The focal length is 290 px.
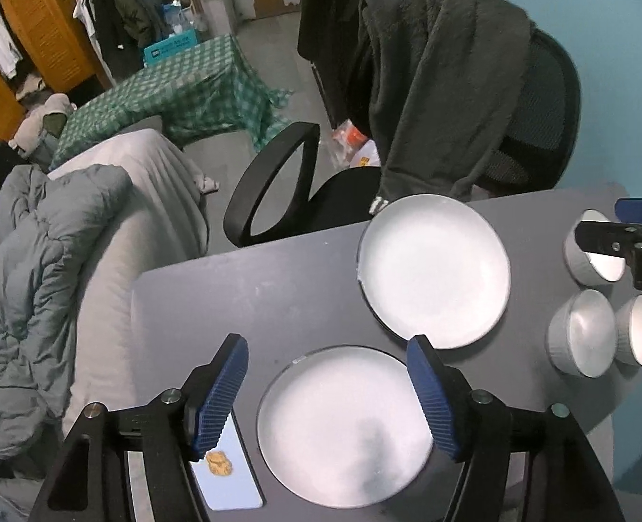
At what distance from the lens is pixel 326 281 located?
1.023 ft

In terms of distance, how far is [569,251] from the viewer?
28.5 cm

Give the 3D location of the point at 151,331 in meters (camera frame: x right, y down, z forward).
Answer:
(-0.203, 0.083, 0.298)

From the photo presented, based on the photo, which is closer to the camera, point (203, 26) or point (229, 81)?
point (229, 81)

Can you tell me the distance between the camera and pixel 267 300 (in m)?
0.307

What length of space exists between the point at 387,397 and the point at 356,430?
0.148 ft

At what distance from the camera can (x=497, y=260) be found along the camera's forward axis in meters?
0.272

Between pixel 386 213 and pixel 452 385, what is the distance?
23.1 centimetres

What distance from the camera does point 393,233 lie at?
0.980 ft

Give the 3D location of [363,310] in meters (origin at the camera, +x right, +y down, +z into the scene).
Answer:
(0.044, 0.052, 0.299)

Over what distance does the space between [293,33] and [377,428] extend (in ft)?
7.867

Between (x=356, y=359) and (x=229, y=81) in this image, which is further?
(x=229, y=81)

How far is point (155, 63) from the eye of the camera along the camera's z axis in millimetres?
1113

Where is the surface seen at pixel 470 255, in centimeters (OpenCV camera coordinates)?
(16.7, -0.6, 29.4)

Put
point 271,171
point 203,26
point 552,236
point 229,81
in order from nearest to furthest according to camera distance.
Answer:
point 552,236, point 271,171, point 229,81, point 203,26

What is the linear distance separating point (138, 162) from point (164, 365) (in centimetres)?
72.9

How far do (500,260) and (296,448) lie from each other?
0.286 metres

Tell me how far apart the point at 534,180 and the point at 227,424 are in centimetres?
60.6

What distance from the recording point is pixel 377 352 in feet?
0.824

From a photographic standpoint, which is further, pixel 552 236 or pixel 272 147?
pixel 272 147

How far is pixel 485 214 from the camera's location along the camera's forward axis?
12.89 inches

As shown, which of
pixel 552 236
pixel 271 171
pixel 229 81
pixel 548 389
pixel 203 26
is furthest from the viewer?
pixel 203 26

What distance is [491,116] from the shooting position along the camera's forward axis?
38.5 cm
